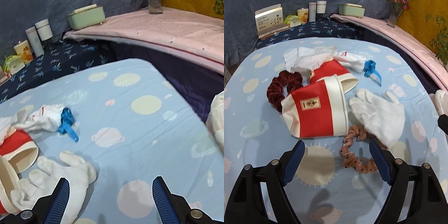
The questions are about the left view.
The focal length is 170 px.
the surface at (x=47, y=160) camera distance: 23.0 cm
3D distance between the surface at (x=47, y=160) and the surface at (x=72, y=85): 23.7 cm
sensor-to-surface at (x=72, y=85) distance: 42.3 cm
the surface at (x=91, y=77) depth (from camera): 43.5 cm
more distant: the surface at (x=186, y=39) or the surface at (x=34, y=64): The surface at (x=34, y=64)
camera-nearest of the surface at (x=220, y=216) and the surface at (x=221, y=158): The surface at (x=220, y=216)
dist the surface at (x=221, y=158) to the surface at (x=186, y=39): 37.1 cm
